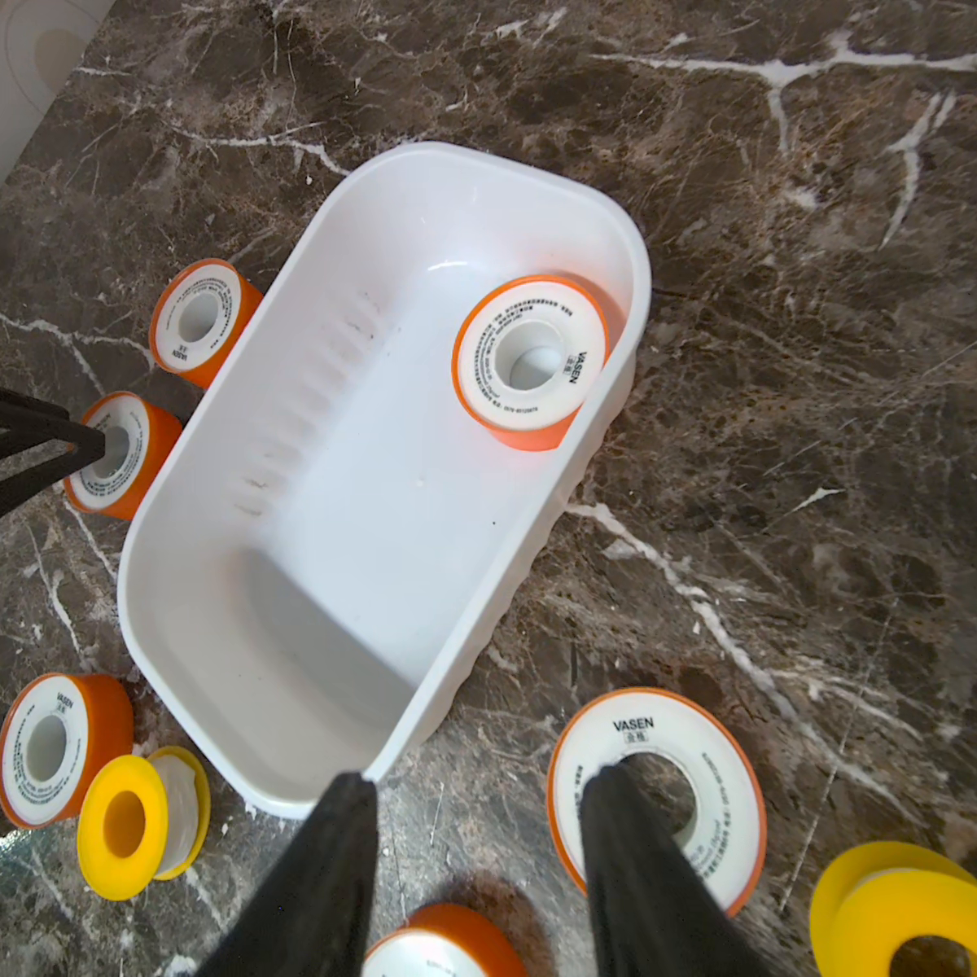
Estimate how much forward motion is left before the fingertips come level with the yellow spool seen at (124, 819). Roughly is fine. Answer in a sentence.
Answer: Ignoring sideways offset, the yellow spool seen at (124, 819) is ahead of the fingertips along the approach axis by 0.11 metres.
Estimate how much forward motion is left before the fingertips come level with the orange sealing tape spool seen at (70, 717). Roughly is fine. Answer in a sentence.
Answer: Ignoring sideways offset, the orange sealing tape spool seen at (70, 717) is ahead of the fingertips along the approach axis by 0.14 metres.
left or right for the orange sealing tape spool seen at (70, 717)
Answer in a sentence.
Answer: To line up with the orange sealing tape spool seen at (70, 717), the gripper must shift left.
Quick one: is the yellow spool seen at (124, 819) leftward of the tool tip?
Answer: yes
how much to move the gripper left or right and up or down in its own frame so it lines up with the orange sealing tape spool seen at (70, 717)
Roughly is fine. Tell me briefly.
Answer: Go 0.22 metres left and 0.14 metres down.
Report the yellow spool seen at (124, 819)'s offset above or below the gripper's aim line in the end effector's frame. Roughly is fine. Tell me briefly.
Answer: Go 0.17 metres down.
